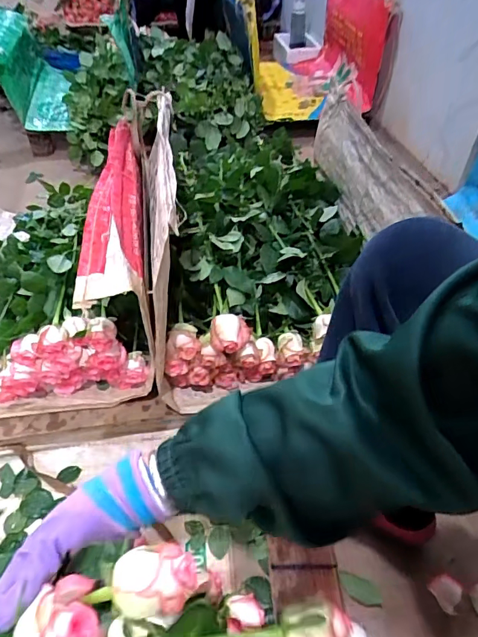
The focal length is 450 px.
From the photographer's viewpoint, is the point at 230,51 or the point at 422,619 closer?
the point at 422,619

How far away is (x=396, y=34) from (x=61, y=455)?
157.2 centimetres

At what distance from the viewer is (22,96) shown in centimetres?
144.9

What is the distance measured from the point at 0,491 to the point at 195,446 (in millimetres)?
491

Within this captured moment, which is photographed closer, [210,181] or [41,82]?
[210,181]

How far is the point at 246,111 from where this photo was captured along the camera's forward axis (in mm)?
1390

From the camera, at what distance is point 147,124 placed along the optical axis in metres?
1.299

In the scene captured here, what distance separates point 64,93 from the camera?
154.6cm

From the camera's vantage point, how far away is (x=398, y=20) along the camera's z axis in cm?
143.2

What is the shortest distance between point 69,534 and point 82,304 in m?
0.273

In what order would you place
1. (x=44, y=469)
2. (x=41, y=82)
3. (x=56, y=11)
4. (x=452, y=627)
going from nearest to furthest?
(x=452, y=627) < (x=44, y=469) < (x=41, y=82) < (x=56, y=11)

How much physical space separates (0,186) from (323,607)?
133.1cm

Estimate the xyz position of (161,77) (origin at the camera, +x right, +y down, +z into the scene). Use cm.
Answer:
(-26.1, -81.1, 151.9)

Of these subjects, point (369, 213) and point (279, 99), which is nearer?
point (369, 213)

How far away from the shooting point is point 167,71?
1529 mm

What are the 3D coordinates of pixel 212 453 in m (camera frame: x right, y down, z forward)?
(-0.021, 0.107, 0.357)

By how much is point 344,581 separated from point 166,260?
49.3 centimetres

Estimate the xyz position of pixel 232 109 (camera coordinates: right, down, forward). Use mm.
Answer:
(-20, -644, 1390)

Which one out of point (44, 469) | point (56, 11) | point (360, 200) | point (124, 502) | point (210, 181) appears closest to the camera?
point (124, 502)

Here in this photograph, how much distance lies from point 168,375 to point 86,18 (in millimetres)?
2416

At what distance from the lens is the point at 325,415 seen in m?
0.343

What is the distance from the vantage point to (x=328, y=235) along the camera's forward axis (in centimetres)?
88.6

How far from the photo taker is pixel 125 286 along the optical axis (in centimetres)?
55.6
